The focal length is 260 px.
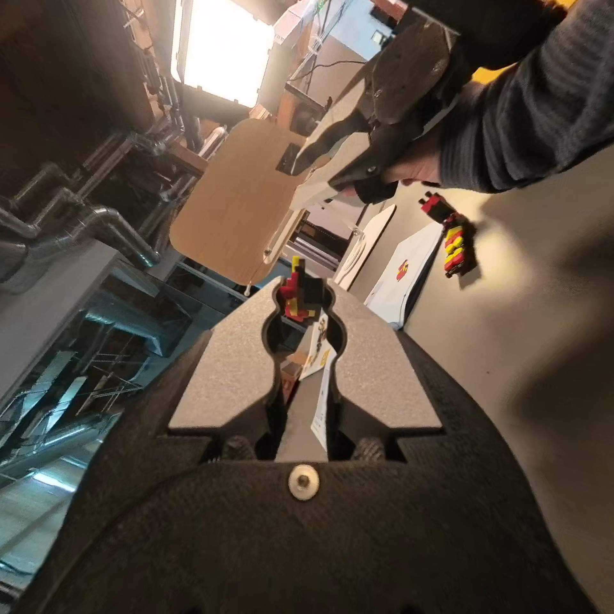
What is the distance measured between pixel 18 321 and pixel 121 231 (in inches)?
46.98

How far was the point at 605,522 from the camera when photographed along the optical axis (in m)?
0.075

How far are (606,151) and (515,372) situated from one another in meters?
0.132

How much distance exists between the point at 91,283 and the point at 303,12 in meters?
5.271

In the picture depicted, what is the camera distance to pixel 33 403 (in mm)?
2952

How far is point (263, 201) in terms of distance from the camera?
0.540 metres

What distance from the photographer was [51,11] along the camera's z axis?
1822mm

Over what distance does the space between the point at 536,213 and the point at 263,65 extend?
989 millimetres

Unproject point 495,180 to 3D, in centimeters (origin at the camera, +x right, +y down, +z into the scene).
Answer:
(12.5, -8.4, 17.1)

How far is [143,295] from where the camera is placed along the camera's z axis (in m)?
4.419

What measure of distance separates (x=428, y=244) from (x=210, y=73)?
2.822ft

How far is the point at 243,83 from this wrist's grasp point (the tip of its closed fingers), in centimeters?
97.4

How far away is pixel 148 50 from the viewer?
2.369m

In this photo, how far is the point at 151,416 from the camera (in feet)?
0.215

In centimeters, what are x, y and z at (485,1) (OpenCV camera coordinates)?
(8.6, -14.7, 12.4)

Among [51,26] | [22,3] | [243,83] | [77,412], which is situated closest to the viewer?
[243,83]

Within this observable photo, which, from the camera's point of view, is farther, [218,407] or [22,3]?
[22,3]

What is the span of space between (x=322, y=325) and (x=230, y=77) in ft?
2.705

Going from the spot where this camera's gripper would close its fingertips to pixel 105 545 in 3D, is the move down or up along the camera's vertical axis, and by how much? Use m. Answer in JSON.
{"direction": "down", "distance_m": 0.055}

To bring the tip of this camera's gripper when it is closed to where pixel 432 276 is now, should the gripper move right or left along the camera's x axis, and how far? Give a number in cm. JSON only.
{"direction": "right", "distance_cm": 11.4}

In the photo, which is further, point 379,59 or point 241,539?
point 379,59

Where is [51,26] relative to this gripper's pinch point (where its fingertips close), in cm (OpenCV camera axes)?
(-185.3, -201.4, 171.2)

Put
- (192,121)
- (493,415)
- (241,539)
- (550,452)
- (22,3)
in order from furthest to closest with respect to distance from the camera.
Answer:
(192,121) → (22,3) → (493,415) → (550,452) → (241,539)

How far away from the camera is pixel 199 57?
69.1 centimetres

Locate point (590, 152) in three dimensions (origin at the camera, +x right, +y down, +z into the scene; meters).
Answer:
(0.161, -0.088, 0.146)

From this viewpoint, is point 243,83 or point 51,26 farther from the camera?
point 51,26

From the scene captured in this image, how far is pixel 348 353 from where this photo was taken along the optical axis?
0.281 ft
